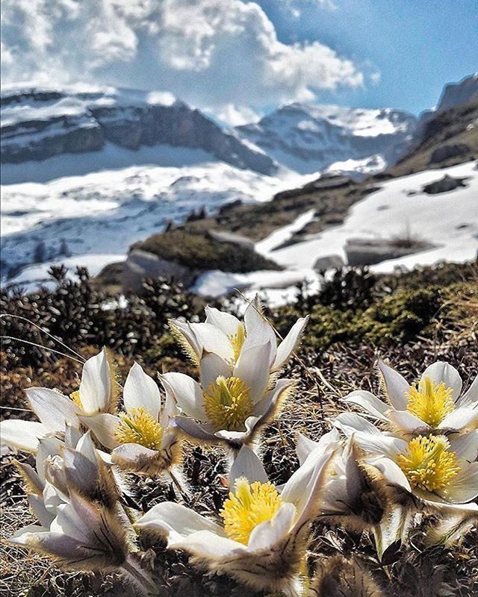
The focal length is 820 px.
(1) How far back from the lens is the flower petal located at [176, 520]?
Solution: The distance between the lens and the flower petal located at [176, 520] is 25.3 centimeters.
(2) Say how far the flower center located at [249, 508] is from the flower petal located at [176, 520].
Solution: As the crow flies, the flower center located at [249, 508] to the flower petal located at [176, 520] is 2.3 centimeters.
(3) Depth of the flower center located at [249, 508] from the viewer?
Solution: The depth of the flower center located at [249, 508] is 25.1 centimeters.
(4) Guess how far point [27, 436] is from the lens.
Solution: From the viewpoint of this photo, point [27, 436] is 31.7 centimeters away.
